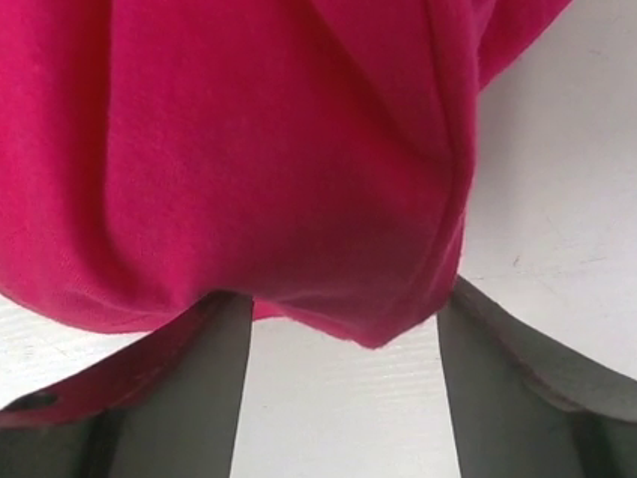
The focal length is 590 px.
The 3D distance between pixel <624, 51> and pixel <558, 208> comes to 50 mm.
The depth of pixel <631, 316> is 202 mm.
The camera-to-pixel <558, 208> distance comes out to 182 mm.
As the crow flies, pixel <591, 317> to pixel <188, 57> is 169 mm.
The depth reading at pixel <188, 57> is 97 mm.
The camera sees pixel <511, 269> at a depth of 194 mm.
